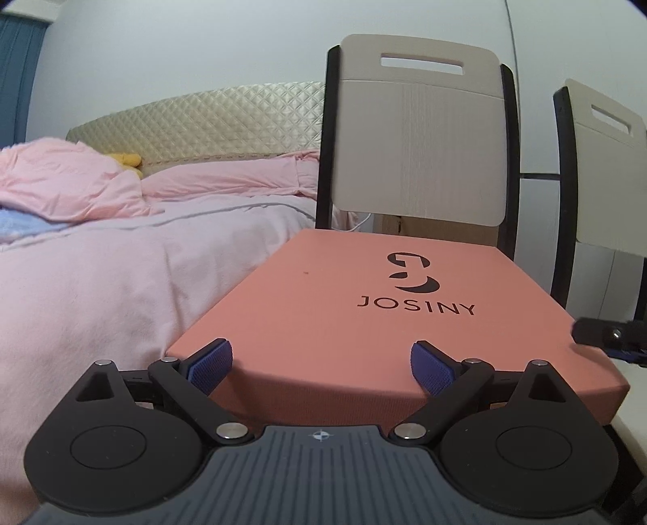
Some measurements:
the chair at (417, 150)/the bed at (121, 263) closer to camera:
bed
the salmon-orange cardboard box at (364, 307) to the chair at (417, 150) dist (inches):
14
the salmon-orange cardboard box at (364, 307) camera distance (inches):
8
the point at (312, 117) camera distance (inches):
45
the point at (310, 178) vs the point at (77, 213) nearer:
point at (77, 213)
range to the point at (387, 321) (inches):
7
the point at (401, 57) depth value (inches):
17
